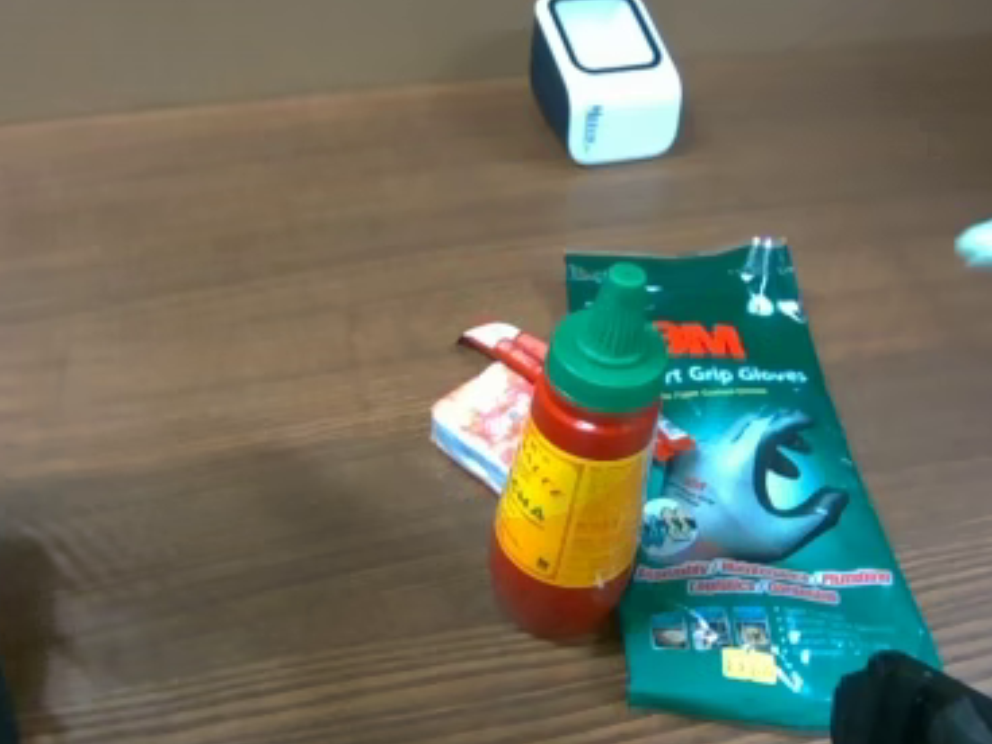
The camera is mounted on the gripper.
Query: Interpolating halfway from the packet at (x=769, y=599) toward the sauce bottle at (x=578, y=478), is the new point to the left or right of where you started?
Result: Left
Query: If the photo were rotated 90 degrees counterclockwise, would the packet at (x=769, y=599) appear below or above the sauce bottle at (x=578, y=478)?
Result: Above
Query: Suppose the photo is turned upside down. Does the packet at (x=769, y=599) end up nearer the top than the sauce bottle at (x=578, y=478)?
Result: Yes
